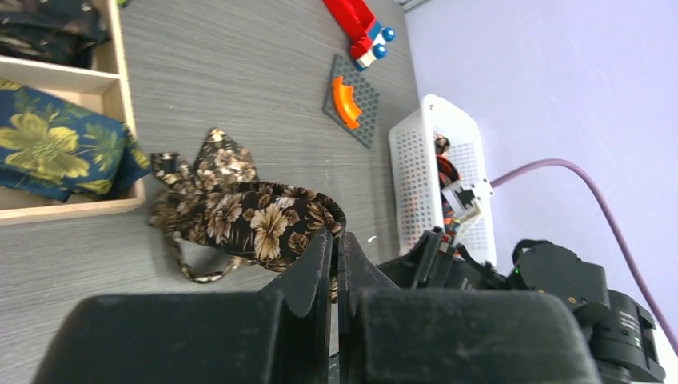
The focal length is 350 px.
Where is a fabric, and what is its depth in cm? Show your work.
Location: (71, 152)
Endpoints: (55, 198), (79, 107)
Span in pixels = √((79 - 55)² + (198 - 107)²) = 94 px
Actual span ≈ 6.9 cm
Distance from the camera = focal length · actual span / span in pixels = 350 · 6.9 / 94 = 25.7 cm
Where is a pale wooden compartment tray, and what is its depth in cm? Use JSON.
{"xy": [95, 88], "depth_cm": 30.4}
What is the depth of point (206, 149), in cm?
40.0
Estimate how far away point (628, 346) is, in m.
0.305
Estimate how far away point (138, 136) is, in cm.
34.8
